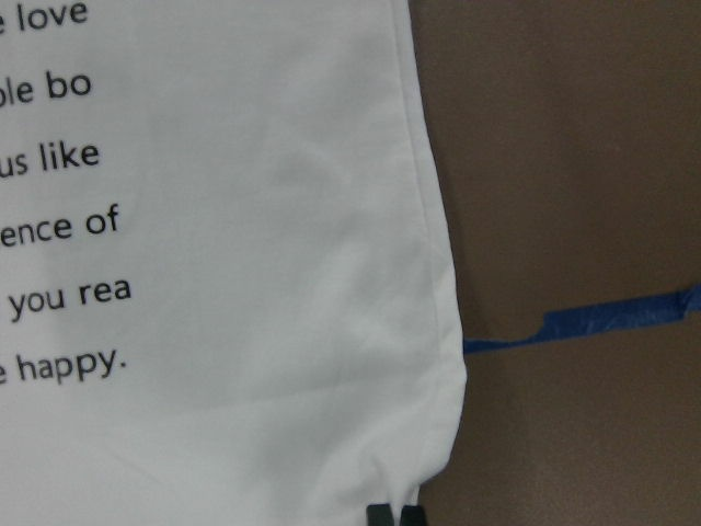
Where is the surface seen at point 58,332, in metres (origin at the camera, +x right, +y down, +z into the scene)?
(-0.097, 0.024, 0.167)

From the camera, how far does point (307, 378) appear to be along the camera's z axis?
170mm

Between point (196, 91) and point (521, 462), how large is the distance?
166 millimetres

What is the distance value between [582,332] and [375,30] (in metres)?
0.12

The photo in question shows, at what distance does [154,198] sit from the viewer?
6.55 inches

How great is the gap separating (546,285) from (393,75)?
0.09m

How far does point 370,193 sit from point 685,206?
107mm

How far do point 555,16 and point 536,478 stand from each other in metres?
0.16

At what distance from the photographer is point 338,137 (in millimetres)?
166

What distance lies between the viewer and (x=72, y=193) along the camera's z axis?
6.52 inches

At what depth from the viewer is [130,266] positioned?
16.7 cm

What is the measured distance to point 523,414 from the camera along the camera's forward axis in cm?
17.4

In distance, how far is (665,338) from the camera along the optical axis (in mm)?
173

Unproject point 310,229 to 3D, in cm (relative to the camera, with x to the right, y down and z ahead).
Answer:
(-1.4, -1.1, 16.7)

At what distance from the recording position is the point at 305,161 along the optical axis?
0.17m

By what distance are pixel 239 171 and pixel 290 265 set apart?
35 mm

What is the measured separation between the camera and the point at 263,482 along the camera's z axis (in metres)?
0.17

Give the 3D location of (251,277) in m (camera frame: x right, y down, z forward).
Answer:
(-0.033, 0.005, 0.168)
